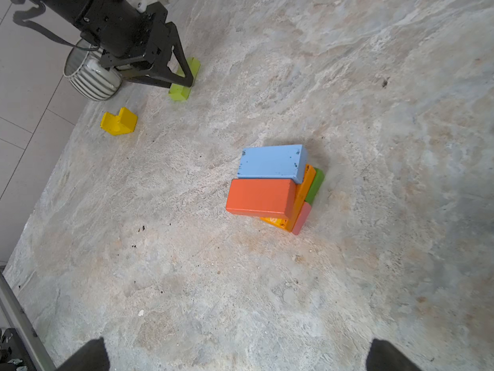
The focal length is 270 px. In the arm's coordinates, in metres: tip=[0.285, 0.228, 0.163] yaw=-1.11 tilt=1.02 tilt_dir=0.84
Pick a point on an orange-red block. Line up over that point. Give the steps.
Orange-red block: at (259, 195)
Going straight down, the gripper lands at: (330, 345)
Error right in the image ≈ -0.033 m
Error up in the image ≈ 0.110 m
Image right, in the arm's axes = (cos(yaw), sin(yaw)) = (cos(-1.11), sin(-1.11)) = (0.445, -0.896)
Image up, in the arm's axes = (-sin(yaw), cos(yaw)) = (0.896, 0.445)
Move = error right × image right + error up × image up = -0.033 × (0.445, -0.896) + 0.110 × (0.896, 0.445) = (0.084, 0.079) m
New position = tip + move = (0.285, 0.228) + (0.084, 0.079) = (0.369, 0.307) m
Distance to move = √(0.084² + 0.079²) = 0.115 m
Lined up before the move (within 0.02 m)? 0.115 ≥ 0.02, so no
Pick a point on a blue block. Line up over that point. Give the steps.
Blue block: at (269, 160)
Going straight down, the gripper lands at: (330, 345)
Error right in the image ≈ -0.020 m
Error up in the image ≈ 0.139 m
Image right, in the arm's axes = (cos(yaw), sin(yaw)) = (cos(-1.11), sin(-1.11)) = (0.445, -0.896)
Image up, in the arm's axes = (-sin(yaw), cos(yaw)) = (0.896, 0.445)
Move = error right × image right + error up × image up = -0.020 × (0.445, -0.896) + 0.139 × (0.896, 0.445) = (0.116, 0.080) m
New position = tip + move = (0.285, 0.228) + (0.116, 0.080) = (0.401, 0.308) m
Distance to move = √(0.116² + 0.080²) = 0.141 m
Lined up before the move (within 0.02 m)? 0.141 ≥ 0.02, so no
